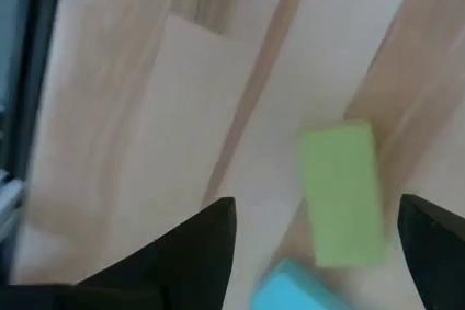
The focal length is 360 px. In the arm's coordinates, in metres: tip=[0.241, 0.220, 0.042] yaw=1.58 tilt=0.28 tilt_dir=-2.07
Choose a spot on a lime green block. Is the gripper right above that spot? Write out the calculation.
Lime green block: at (337, 149)
Where the gripper would land: (328, 190)
Offset right in the image ≈ 0.003 m
Offset up in the image ≈ 0.016 m
Image right, in the arm's axes = (cos(yaw), sin(yaw)) = (cos(1.58), sin(1.58)) = (-0.009, 1.000)
Image up, in the arm's axes = (-sin(yaw), cos(yaw)) = (-1.000, -0.009)
Move = offset right × image right + offset up × image up = 0.003 × (-0.009, 1.000) + 0.016 × (-1.000, -0.009) = (-0.016, 0.003) m
Goal = tip + move = (0.241, 0.220) + (-0.016, 0.003) = (0.225, 0.223) m
Distance to move = √((-0.016)² + 0.003²) = 0.016 m
Lined up (within 0.02 m)? 0.016 < 0.02, so yes
